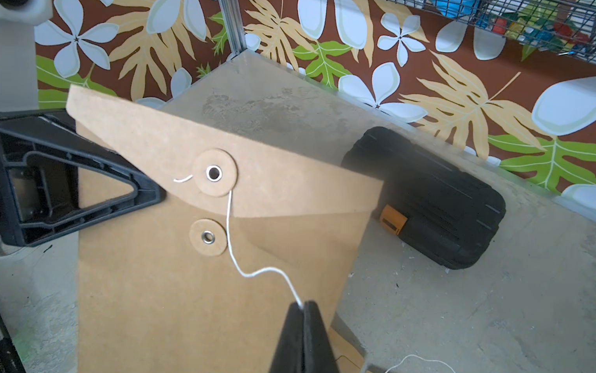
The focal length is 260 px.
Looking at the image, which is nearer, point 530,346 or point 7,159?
point 7,159

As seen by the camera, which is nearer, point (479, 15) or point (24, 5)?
point (24, 5)

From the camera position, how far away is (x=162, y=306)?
0.610ft

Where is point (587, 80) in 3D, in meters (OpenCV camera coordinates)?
(0.424, -0.145, 0.370)

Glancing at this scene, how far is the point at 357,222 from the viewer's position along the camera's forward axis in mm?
146

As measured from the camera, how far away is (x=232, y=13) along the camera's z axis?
2.394 feet

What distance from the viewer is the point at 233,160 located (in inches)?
5.48

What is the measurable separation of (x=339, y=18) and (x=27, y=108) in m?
0.558

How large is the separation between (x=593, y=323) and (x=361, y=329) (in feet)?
1.096

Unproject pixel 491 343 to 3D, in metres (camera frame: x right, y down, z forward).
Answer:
(0.270, 0.202, 0.378)

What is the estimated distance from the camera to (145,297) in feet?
0.608

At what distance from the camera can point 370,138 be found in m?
0.487

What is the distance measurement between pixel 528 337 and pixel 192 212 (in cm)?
48.1

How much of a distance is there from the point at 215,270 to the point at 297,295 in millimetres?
53

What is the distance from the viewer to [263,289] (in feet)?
0.555

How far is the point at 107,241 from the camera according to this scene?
174mm

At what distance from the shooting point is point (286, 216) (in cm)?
15.0

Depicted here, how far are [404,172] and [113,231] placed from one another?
0.409 m

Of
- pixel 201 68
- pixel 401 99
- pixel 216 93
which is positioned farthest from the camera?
pixel 201 68

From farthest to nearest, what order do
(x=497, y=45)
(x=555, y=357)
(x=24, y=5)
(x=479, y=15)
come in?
(x=497, y=45), (x=555, y=357), (x=479, y=15), (x=24, y=5)

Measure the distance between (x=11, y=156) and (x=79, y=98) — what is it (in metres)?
0.042

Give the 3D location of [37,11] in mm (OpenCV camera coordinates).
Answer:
(-141, -88, 138)

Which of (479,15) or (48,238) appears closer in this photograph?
(48,238)
